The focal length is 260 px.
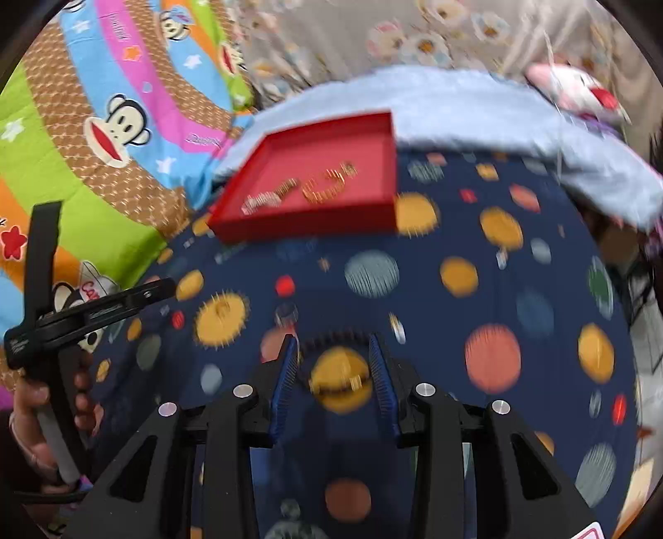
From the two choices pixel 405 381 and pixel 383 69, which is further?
pixel 383 69

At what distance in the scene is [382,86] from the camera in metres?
0.76

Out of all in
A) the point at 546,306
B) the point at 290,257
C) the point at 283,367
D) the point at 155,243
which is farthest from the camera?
the point at 155,243

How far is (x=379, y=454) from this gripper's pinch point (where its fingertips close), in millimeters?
81

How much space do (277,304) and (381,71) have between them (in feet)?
3.70

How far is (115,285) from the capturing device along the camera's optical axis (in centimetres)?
33.0

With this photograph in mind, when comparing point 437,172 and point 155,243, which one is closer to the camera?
point 437,172

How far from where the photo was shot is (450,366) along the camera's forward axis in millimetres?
162

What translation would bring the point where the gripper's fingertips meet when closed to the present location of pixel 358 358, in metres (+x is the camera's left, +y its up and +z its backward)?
(-0.018, -0.023, -0.057)

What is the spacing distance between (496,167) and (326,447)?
1.404 ft

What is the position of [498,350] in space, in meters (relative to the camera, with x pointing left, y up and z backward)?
(-0.122, -0.052, -0.156)

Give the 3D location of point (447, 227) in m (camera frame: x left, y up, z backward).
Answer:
(-0.122, 0.055, -0.251)

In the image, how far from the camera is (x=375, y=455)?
13.6cm

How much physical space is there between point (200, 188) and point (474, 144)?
0.56m

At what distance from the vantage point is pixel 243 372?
20.0cm

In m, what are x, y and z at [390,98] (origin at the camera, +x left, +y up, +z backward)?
(-0.170, 0.533, -0.610)

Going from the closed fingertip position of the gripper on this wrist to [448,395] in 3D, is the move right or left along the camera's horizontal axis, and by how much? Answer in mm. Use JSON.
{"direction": "right", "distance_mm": 37}

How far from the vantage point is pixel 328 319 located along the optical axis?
0.712ft

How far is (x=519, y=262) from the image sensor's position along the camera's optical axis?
0.20m

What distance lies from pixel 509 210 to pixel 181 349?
404 mm

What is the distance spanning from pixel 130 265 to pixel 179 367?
0.903 ft

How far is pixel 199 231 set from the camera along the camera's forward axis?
0.40 meters

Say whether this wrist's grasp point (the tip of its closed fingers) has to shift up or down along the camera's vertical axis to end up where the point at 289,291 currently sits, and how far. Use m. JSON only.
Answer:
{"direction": "up", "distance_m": 0.025}

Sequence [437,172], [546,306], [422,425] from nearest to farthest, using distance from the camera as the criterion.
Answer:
[422,425] < [546,306] < [437,172]

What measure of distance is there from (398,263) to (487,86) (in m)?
0.98

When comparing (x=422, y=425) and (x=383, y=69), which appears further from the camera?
(x=383, y=69)

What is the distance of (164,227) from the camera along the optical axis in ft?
1.38
